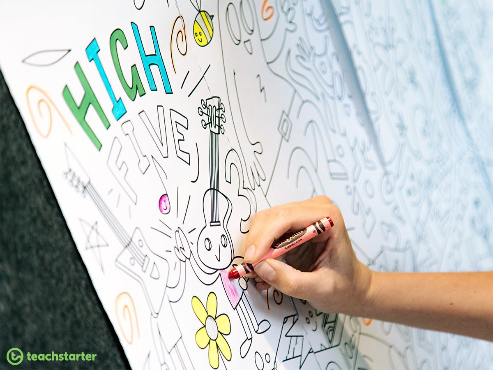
To fit around the red crayon @ x=285, y=246, the fingers should spread 0.8 centimetres.
The longest side of the red crayon @ x=285, y=246 is approximately 8.4 centimetres.
Seen from the camera, the red crayon @ x=285, y=246 lies at a depth of 48.3 centimetres.
